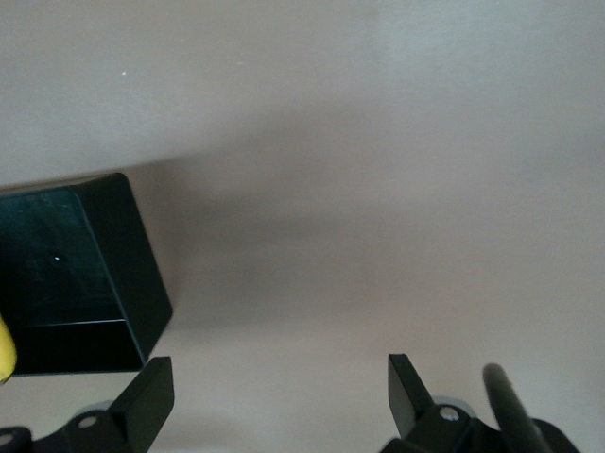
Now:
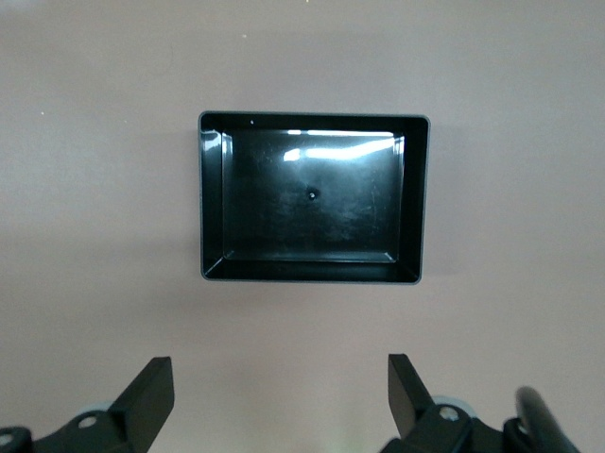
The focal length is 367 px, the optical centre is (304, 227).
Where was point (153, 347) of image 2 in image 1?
[319, 355]
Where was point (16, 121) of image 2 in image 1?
[96, 96]
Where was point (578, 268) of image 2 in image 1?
out of view
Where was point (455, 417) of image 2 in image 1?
on the gripper
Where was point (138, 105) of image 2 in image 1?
[258, 38]
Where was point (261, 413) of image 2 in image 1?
hidden
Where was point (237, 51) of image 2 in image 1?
out of view
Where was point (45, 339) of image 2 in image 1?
[192, 353]
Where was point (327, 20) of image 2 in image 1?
out of view
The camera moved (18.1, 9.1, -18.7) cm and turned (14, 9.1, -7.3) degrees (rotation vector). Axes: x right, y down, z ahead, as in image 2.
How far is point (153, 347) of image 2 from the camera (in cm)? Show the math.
In image 1: (319, 355)
Lens distortion: small
Without the rotation = (319, 355) rotated by (-14, -9.1, 7.3) degrees = (233, 466)
Disparity in y = 466 - 347 = 119 px
Pixels from centre = 466 - 227 = 239 px
Depth = (focal length · move down - pixels from centre · move ahead) / disparity = (367 · 9.1 - 239 · (-18.7)) / 119 = (3339.7 - (-4469.3)) / 119 = 7809 / 119 = 65.6 cm
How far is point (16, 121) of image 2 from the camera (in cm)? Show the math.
In image 1: (96, 96)
Lens distortion: small
Without the rotation = (96, 96) rotated by (-14, -9.1, 7.3) degrees = (43, 153)
Disparity in y = 153 - 121 = 32 px
Pixels from centre = 153 - 227 = -74 px
Depth = (focal length · move down - pixels from centre · move ahead) / disparity = (367 · 9.1 - (-74) · (-18.7)) / 32 = (3339.7 - 1383.8) / 32 = 1955.9 / 32 = 61.1 cm
